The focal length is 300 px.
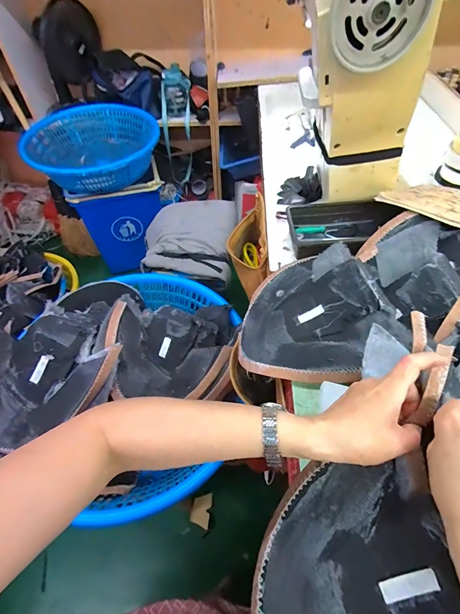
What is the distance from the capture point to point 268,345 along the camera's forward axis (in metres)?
0.47

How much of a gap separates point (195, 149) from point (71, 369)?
5.188 ft

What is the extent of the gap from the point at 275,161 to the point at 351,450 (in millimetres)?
785

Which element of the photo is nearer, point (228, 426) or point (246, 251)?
point (228, 426)

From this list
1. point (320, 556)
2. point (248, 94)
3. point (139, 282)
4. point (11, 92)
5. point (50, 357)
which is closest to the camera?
point (320, 556)

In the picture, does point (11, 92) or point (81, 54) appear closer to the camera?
point (81, 54)

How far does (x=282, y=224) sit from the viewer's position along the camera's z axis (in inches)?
26.85

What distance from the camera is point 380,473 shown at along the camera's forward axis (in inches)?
11.11

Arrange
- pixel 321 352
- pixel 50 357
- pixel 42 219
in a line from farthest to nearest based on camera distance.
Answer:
pixel 42 219 > pixel 50 357 > pixel 321 352

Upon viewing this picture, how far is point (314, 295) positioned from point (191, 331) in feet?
0.90

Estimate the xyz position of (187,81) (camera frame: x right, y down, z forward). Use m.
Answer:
(-0.190, -1.021, 1.345)

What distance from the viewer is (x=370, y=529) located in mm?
266

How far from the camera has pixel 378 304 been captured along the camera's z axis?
0.42 metres

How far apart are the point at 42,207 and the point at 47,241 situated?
201 mm

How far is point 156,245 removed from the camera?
0.99m

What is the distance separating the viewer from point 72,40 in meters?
1.22

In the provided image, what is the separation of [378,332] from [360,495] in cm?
20.8

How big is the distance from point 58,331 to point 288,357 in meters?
0.40

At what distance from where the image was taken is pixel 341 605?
24.6 cm

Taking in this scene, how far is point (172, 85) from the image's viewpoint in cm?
131.3

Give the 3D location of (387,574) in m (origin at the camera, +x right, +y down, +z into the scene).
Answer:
(0.131, 0.222, 0.247)

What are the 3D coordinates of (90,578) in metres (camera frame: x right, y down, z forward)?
(-0.411, 0.798, 0.873)

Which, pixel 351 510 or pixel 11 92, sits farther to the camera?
pixel 11 92
